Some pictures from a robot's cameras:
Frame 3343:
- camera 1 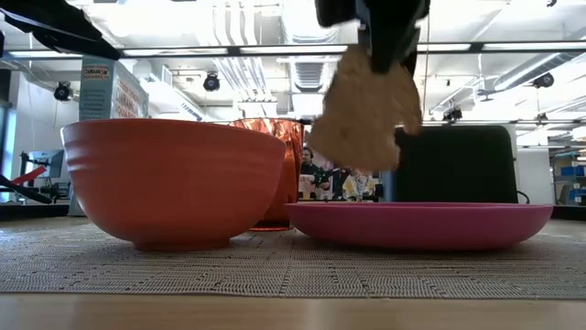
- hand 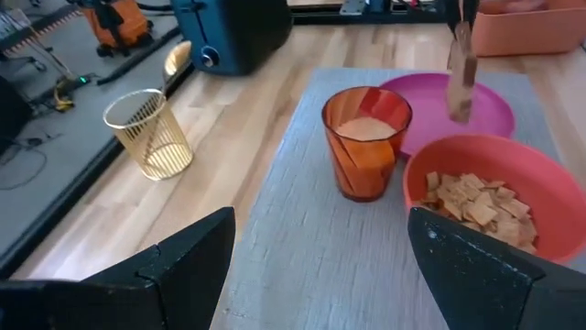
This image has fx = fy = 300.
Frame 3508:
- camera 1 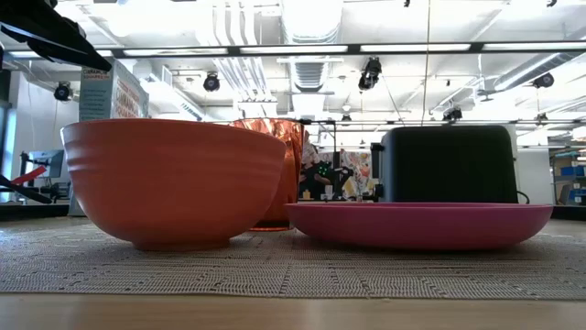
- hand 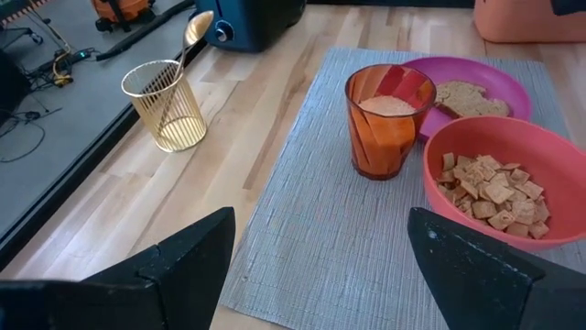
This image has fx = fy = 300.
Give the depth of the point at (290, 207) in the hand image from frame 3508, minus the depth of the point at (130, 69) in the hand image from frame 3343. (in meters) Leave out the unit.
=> -2.291
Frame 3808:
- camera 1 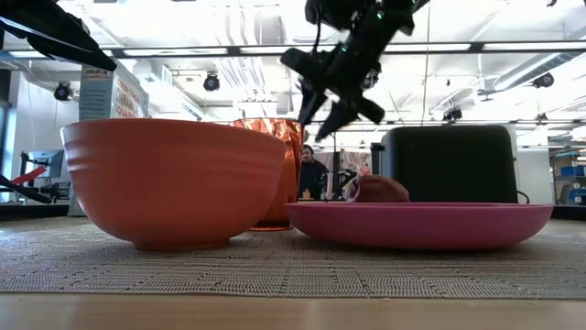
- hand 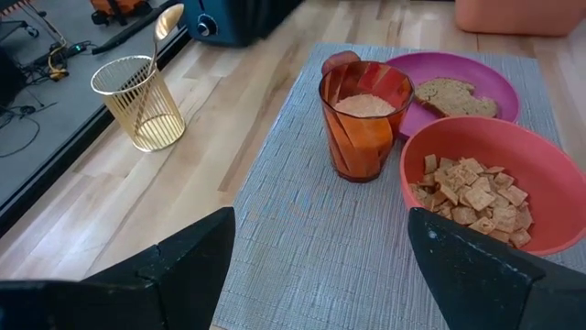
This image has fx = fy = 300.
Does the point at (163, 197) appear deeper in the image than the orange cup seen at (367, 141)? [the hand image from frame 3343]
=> yes
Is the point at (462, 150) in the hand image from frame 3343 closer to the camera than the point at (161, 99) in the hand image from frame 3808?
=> yes
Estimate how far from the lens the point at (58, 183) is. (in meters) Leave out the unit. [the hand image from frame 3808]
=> 0.398
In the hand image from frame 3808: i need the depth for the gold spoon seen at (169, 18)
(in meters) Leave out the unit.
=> 0.325
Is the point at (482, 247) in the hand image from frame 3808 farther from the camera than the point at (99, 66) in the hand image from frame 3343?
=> no
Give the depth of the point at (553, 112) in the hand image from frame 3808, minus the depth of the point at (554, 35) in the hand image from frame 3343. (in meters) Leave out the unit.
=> -0.096
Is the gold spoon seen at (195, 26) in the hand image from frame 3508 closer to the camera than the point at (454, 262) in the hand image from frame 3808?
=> no
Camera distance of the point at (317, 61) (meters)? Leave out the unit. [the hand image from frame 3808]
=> 0.517
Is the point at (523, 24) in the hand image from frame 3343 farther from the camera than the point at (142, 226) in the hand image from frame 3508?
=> yes
